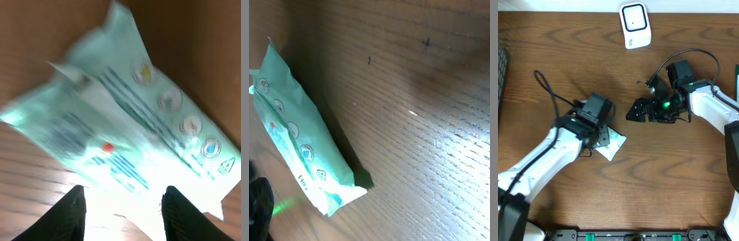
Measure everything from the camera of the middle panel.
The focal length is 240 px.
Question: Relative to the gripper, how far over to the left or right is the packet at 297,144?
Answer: left: 62 millimetres

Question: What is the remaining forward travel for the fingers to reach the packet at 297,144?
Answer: 67 millimetres

